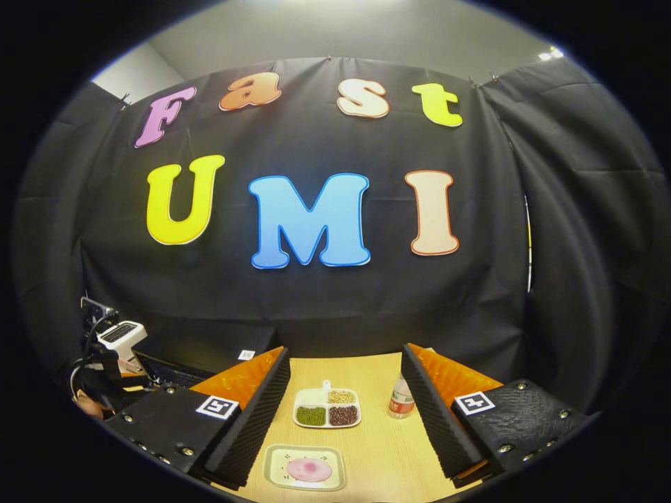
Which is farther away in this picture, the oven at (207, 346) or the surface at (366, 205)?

The surface at (366, 205)

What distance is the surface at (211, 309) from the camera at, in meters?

0.598 meters

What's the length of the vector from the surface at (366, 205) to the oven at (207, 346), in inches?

22.8 inches

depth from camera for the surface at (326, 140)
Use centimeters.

58.3 centimeters

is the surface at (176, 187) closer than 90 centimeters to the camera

Yes

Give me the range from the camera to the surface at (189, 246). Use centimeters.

57.5 centimeters

